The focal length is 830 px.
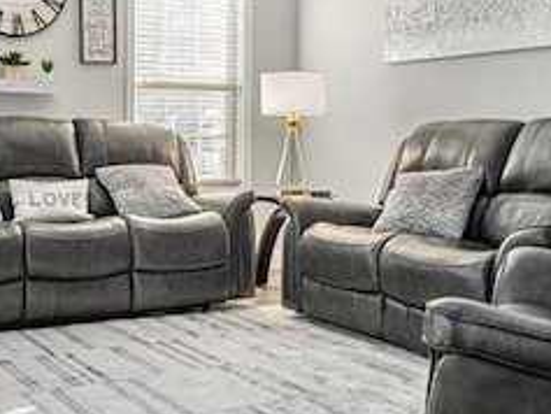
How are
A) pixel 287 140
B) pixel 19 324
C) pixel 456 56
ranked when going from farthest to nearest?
pixel 287 140 > pixel 456 56 > pixel 19 324

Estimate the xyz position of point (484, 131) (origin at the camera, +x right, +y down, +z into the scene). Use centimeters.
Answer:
(107, -41, 461)

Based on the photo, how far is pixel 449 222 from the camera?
428 cm

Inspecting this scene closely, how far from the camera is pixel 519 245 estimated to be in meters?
3.46

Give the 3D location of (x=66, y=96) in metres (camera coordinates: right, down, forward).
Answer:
(-1.41, -0.74, 5.45)

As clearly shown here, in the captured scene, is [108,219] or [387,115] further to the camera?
[387,115]

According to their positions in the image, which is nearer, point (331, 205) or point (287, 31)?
point (331, 205)

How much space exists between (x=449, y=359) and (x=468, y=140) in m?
3.00

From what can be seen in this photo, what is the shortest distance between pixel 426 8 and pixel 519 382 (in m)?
3.92

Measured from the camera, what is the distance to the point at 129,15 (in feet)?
18.5

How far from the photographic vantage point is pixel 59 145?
4.82 metres

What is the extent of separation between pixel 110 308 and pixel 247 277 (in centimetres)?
90

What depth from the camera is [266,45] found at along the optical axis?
632 centimetres

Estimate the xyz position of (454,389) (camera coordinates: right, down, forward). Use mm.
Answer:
(336, 349, 1769)

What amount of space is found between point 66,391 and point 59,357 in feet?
1.63

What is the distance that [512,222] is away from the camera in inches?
166

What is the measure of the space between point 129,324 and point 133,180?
0.90 metres

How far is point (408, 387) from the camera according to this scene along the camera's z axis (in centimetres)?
352

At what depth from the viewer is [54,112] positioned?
5410mm

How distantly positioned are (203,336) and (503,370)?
262cm

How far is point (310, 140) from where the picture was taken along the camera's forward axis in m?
6.34

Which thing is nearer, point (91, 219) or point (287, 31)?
point (91, 219)

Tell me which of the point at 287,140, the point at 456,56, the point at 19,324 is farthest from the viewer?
the point at 287,140
